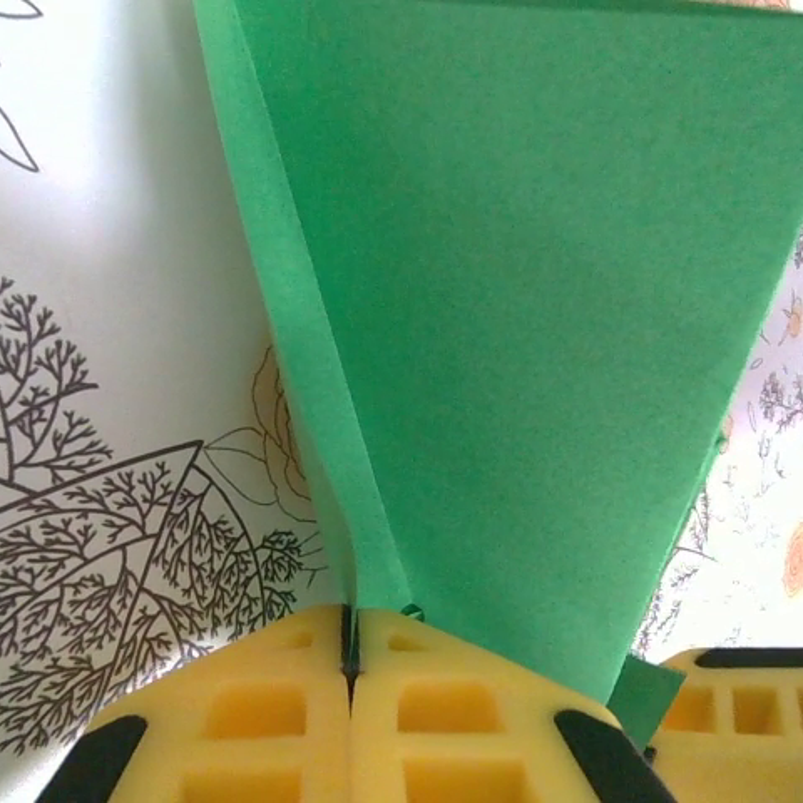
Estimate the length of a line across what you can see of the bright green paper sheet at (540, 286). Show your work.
Actual size ≈ 7.1 cm
Opposite edges: (230, 164), (740, 366)
Apparent size = √((740 - 230)² + (366 - 164)²) = 549 px
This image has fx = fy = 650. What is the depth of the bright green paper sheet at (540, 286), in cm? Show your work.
Depth = focal length × actual size / apparent size = 650 × 7.1 / 549 = 8.4 cm
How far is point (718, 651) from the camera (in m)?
0.137
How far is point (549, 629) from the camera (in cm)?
10.1
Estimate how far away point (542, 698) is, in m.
0.066
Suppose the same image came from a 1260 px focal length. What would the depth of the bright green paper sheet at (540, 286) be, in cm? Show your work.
Depth = focal length × actual size / apparent size = 1260 × 7.1 / 549 = 16.3 cm
